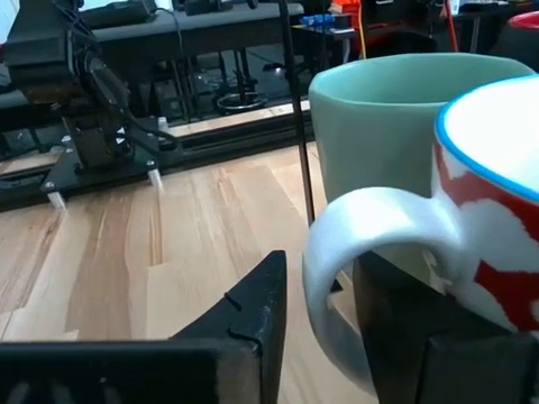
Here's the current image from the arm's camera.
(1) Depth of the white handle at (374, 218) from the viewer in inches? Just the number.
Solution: 2.7
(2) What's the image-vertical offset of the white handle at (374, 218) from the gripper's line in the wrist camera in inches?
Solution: up 1.1
